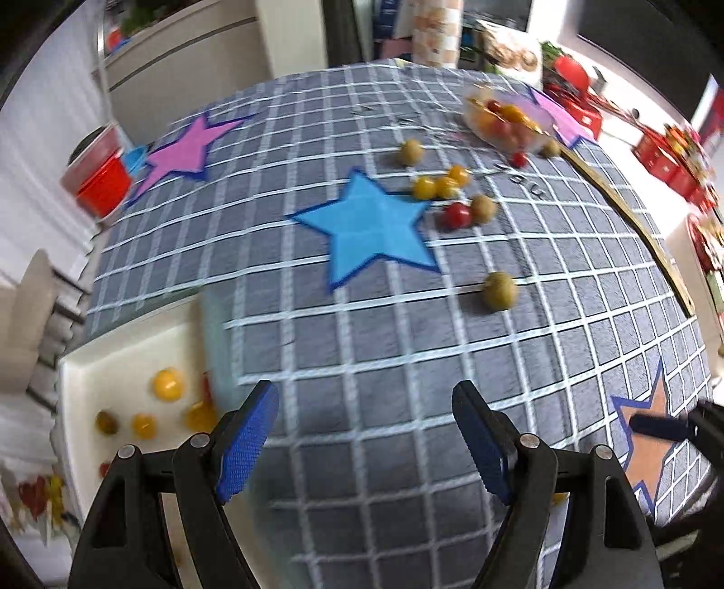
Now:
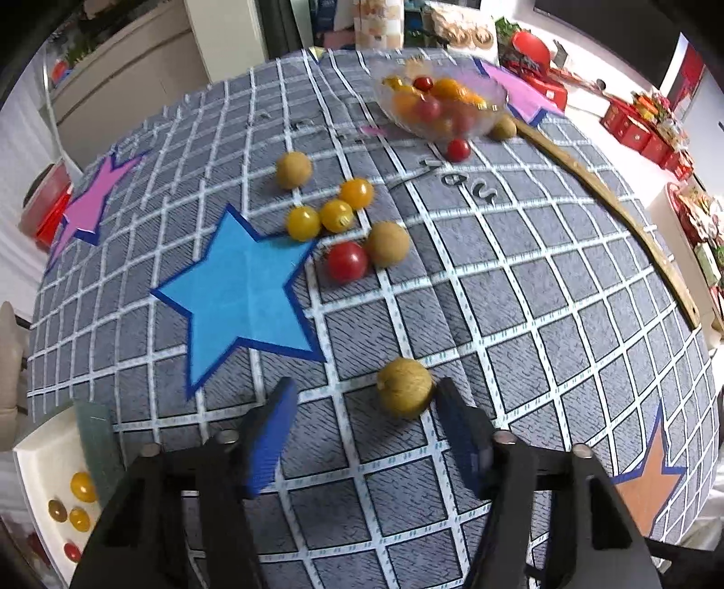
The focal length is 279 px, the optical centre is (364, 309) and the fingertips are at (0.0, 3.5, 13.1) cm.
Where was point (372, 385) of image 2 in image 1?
[475, 292]
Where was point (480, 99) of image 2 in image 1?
[537, 125]
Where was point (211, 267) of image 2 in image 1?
[348, 206]
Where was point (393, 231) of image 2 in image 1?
[488, 201]
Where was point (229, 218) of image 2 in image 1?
[359, 176]
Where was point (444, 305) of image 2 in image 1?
[515, 252]
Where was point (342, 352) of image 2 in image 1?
[455, 269]
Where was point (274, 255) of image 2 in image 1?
[400, 205]
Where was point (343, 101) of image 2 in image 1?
[433, 109]
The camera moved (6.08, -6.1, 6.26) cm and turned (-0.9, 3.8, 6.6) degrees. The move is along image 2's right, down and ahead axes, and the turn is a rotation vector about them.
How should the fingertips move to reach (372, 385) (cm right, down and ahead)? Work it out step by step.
In image 1: (475, 292)
Lens distortion: small
Corrected for the turn = (475, 292) rotated by (0.9, -3.8, -6.6) degrees = (451, 277)
Shift in y = 277 − 385 = -108 px
Pixels from centre = 277 − 309 = -32 px
Depth = (focal length × move down − pixels from centre × move ahead) / shift = (279 × (-6.1) − (-32) × 6.26) / (-108) = (-1701.9 − (-200.32)) / (-108) = -1501.58 / (-108) = 13.9 cm
Right of the camera = (x − centre x) × depth / focal length = (372 − 364) × 13.9 / 279 = 0.4 cm
Down from the camera = (y − centre y) × depth / focal length = (385 − 309) × 13.9 / 279 = 3.8 cm
Offset = (right, down, depth) − fingertips = (0.4, 3.8, 13.9) − (0.0, 3.5, 13.1) = (0.4, 0.3, 0.8) cm
Is that point where the fingertips would close? maybe
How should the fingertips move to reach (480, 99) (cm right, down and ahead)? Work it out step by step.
In image 1: (537, 125)
Lens distortion: too large to triangulate
Depth by eye ≈ 18.0 cm
Right of the camera ≈ 10.2 cm
Down from the camera ≈ -18.5 cm
Offset = (right, down, depth) − fingertips = (10.2, -18.5, 18.0) − (0.0, 3.5, 13.1) = (10.2, -22.0, 4.9) cm
Is that point where the fingertips would close? no
